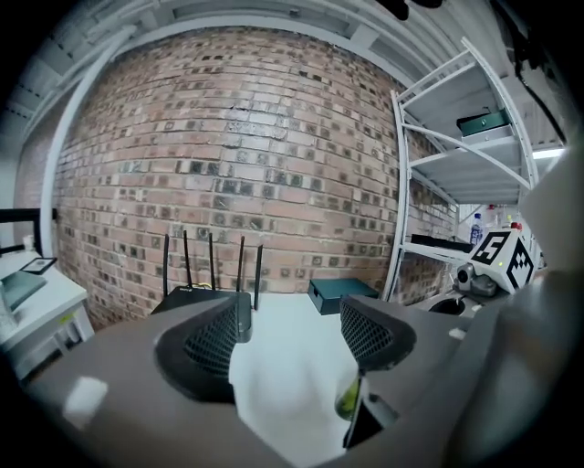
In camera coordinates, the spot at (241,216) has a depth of 47.6 centimetres.
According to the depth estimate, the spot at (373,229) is 60.1 centimetres from the camera.
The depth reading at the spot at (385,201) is 60.7 centimetres.
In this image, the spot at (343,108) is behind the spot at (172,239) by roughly 9.6 centimetres.
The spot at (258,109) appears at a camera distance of 44.6 centimetres.
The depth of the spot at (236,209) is 47.0 centimetres.
